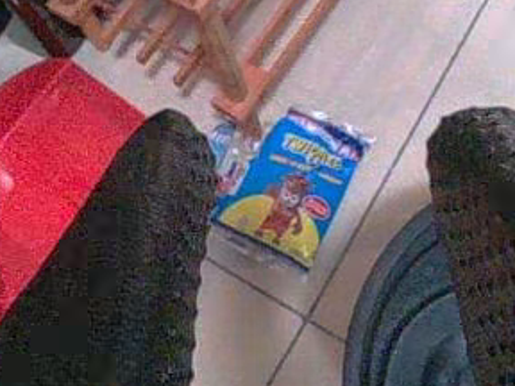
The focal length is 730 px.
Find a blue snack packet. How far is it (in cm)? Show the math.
Location: (285, 202)
Endpoints: (261, 241), (323, 116)
Size in the image = √((323 − 261)² + (241 − 116)²) = 140 px
Physical size ≈ 14.1 cm
Depth = focal length × physical size / size in the image = 730 × 14.1 / 140 = 73.5 cm
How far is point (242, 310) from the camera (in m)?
0.699
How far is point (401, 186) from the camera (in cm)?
72.5
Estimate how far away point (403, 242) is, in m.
0.440
